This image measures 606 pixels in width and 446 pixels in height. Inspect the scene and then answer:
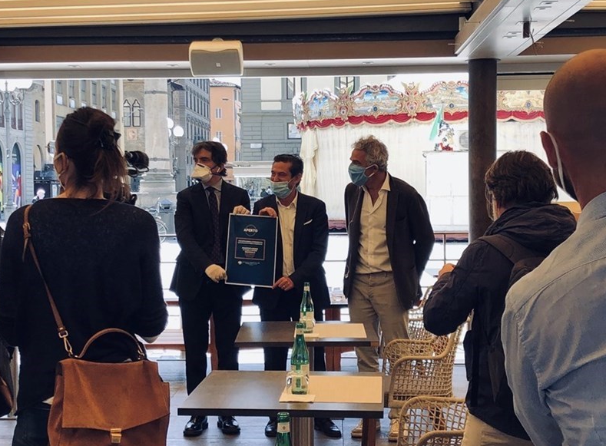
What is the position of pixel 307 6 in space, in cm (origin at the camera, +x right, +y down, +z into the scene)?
(3, -153, 515)

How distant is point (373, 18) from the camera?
5.39 meters

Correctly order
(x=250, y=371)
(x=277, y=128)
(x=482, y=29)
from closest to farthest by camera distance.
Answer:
(x=250, y=371) < (x=482, y=29) < (x=277, y=128)

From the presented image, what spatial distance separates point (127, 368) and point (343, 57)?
13.0 ft

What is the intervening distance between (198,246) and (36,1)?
217cm

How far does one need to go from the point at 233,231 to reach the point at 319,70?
2020mm

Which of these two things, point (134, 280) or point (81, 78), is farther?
point (81, 78)

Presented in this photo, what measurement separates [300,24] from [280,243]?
75.2 inches

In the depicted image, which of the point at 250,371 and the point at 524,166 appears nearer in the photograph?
the point at 524,166

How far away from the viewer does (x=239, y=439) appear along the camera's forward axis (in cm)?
452

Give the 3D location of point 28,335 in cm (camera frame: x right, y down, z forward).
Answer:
(-76, 31, 200)

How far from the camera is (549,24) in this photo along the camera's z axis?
4265 millimetres

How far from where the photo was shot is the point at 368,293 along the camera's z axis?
14.6 feet

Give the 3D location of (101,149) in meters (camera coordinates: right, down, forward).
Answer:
(-0.57, -0.21, 2.04)

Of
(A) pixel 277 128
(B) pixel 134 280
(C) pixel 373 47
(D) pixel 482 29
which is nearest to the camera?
(B) pixel 134 280

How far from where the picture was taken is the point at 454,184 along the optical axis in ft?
36.1

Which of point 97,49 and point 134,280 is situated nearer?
point 134,280

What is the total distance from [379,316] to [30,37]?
139 inches

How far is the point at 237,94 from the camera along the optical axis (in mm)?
7403

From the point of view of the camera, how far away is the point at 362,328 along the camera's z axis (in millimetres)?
3705

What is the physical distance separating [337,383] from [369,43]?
11.3 feet

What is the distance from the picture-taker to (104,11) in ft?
17.2

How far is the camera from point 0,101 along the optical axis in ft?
33.9
